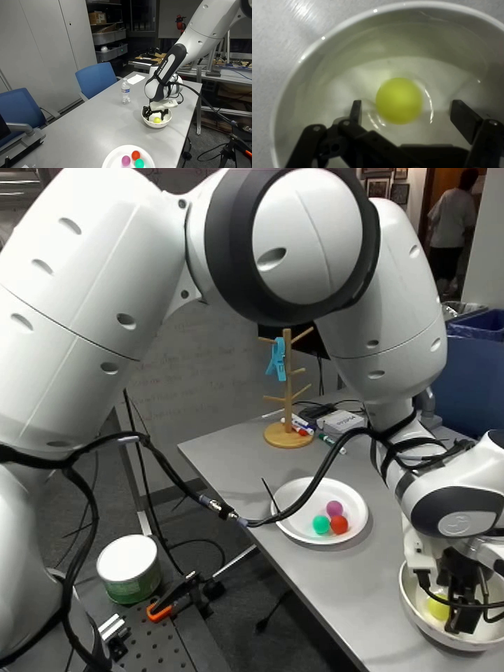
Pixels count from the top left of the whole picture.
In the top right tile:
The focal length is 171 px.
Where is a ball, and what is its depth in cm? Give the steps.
Pixel: (399, 101)
Edges: (375, 101), (422, 101)
Size in the image = 422 − 375 = 47 px
Actual size ≈ 4.2 cm
Distance = focal length × actual size / size in the image = 171 × 4.2 / 47 = 15.3 cm
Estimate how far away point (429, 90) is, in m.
0.164
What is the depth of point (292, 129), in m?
0.118
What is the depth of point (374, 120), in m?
0.170
